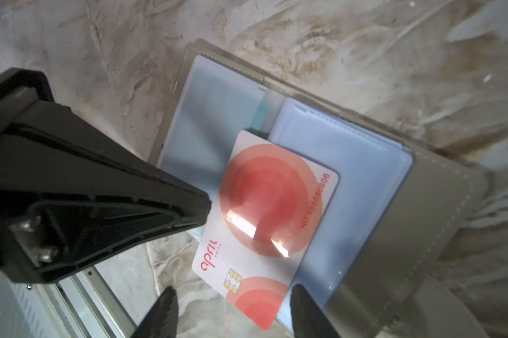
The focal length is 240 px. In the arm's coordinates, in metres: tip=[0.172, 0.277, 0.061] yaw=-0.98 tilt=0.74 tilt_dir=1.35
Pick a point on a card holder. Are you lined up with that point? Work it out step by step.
Card holder: at (434, 201)
Where the gripper would land if lowered vertically: (267, 269)
Offset right in the image ≈ 0.070 m
Offset up in the image ≈ 0.035 m
Image right, in the arm's axes = (cos(yaw), sin(yaw)) = (cos(-0.98), sin(-0.98)) = (0.557, -0.830)
Image up, in the arm's axes = (-sin(yaw), cos(yaw)) = (0.830, 0.557)
Move = offset right × image right + offset up × image up = 0.070 × (0.557, -0.830) + 0.035 × (0.830, 0.557) = (0.068, -0.039) m
New position = tip + move = (0.172, 0.277) + (0.068, -0.039) = (0.240, 0.238) m
Distance to move = √(0.068² + (-0.039)²) = 0.078 m
Lined up (within 0.02 m)? 0.078 ≥ 0.02, so no
